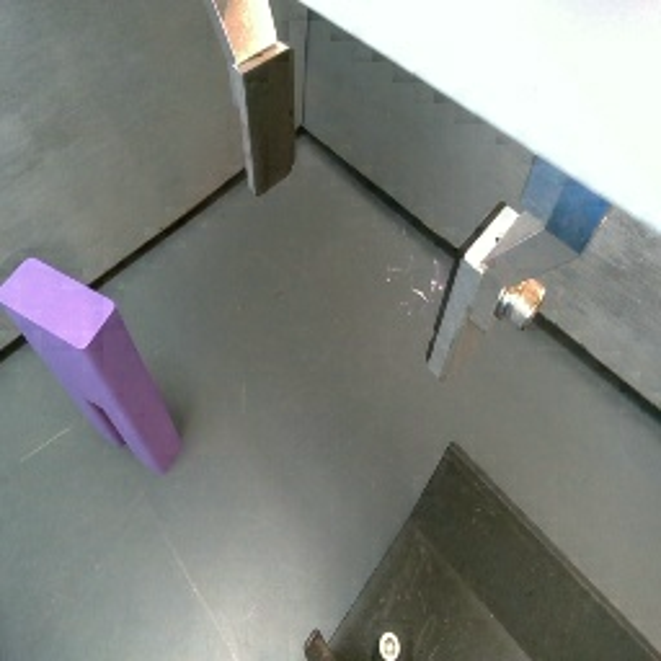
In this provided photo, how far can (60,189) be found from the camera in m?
0.284

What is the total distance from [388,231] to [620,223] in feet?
0.514

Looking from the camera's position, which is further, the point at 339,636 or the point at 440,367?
the point at 339,636

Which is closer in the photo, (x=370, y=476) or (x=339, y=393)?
(x=370, y=476)

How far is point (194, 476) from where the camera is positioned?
0.240 m

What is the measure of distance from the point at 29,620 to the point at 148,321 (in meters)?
0.148

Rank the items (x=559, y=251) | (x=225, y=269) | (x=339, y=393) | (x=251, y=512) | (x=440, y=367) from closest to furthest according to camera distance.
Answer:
(x=559, y=251)
(x=440, y=367)
(x=251, y=512)
(x=339, y=393)
(x=225, y=269)

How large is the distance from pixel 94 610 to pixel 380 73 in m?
0.340

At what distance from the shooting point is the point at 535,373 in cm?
27.1

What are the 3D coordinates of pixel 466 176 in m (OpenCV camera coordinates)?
(0.108, -0.088, 0.302)

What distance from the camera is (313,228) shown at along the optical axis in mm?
336

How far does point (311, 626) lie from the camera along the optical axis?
20.4cm

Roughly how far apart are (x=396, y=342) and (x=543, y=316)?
111 mm

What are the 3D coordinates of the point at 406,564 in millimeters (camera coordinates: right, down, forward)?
(44, 91, 211)

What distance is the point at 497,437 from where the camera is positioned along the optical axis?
250 mm

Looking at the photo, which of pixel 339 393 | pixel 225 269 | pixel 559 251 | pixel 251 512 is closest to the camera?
pixel 559 251

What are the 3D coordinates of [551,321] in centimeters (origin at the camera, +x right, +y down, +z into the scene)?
(15.7, -0.6, 27.6)

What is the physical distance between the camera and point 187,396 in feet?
0.870

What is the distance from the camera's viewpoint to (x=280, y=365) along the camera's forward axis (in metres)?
0.275

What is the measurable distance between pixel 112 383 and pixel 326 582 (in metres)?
0.131

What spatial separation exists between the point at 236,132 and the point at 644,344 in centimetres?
32.3

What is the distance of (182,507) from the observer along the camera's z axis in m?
0.232
